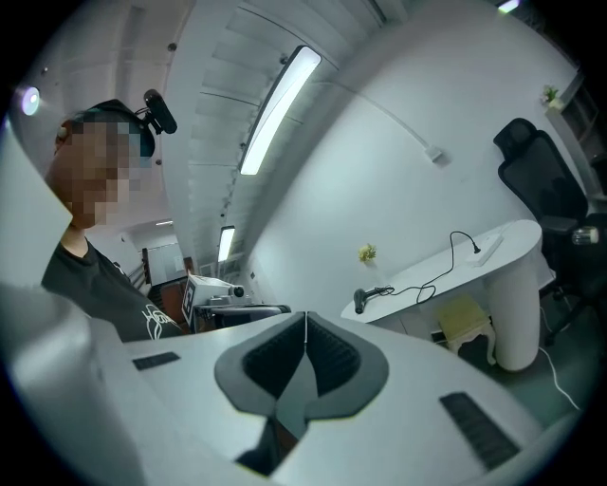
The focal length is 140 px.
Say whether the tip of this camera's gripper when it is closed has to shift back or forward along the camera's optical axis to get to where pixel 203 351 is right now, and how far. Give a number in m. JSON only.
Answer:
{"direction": "back", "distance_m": 0.063}

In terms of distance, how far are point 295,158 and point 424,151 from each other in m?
1.359

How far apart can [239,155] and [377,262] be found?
1.869 metres

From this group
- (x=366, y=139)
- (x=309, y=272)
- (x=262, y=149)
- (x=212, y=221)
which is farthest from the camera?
(x=212, y=221)

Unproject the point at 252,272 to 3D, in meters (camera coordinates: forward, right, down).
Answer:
(3.289, -1.252, 0.726)

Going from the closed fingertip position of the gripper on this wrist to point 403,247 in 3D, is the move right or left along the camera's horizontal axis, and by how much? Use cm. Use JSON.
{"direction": "right", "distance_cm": 78.8}

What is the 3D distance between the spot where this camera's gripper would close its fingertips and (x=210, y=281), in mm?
182

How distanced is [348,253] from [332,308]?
0.783m

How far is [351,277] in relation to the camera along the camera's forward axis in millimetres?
1417

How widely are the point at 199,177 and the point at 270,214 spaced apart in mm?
1134

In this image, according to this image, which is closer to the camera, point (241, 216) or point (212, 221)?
point (212, 221)

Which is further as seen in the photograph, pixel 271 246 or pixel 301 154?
pixel 271 246

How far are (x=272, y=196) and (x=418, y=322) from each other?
2164 millimetres

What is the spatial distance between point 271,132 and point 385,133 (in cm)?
94.2

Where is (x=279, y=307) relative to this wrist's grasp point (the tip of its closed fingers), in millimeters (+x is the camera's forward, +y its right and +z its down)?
(33, -19, 14)

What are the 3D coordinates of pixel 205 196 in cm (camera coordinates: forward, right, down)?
(163.9, -133.0, -62.6)

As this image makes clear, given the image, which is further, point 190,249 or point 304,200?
point 190,249

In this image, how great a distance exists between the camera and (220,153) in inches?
50.28

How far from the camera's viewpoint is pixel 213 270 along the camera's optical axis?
3.346 metres

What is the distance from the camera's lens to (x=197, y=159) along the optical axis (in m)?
1.176

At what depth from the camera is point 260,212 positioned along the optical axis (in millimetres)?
2433

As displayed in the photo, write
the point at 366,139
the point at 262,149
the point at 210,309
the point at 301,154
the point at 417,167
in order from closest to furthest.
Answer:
the point at 210,309, the point at 417,167, the point at 366,139, the point at 262,149, the point at 301,154

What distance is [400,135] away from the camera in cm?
80.5

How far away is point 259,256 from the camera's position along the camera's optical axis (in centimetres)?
282.5

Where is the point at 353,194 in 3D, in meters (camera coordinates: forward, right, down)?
(1.214, 0.436, -0.438)

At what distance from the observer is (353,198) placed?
4.011 feet

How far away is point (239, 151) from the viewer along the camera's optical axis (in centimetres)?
139.1
